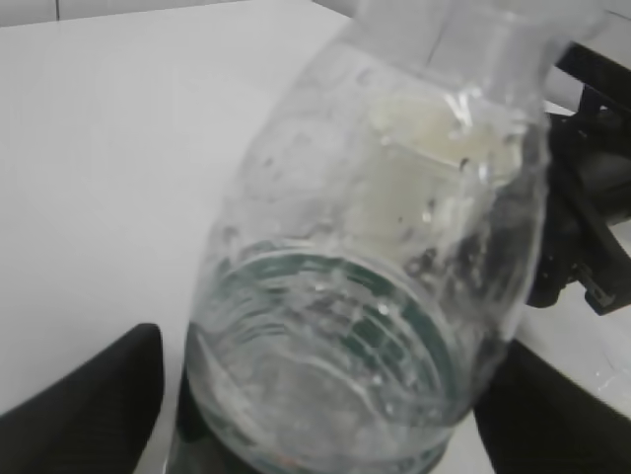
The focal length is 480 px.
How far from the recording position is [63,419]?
7.6cm

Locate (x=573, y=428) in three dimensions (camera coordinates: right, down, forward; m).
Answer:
(0.042, 0.034, 0.080)

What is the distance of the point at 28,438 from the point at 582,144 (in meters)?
0.275

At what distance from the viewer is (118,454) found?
3.75 inches

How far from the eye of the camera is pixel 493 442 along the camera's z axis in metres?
0.109

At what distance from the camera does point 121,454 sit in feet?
0.316

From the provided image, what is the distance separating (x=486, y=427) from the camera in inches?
4.41

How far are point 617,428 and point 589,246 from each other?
0.174m

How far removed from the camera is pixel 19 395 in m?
0.126

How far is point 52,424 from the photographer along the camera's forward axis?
0.075m

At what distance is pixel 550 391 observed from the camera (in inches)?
3.55

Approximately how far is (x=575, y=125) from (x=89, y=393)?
274 millimetres

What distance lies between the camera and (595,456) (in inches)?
2.90

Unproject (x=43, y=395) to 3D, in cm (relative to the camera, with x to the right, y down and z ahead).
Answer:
(-4.7, 2.9, 8.3)

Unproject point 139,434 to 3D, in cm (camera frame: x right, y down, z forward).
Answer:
(-3.8, 4.5, 10.5)
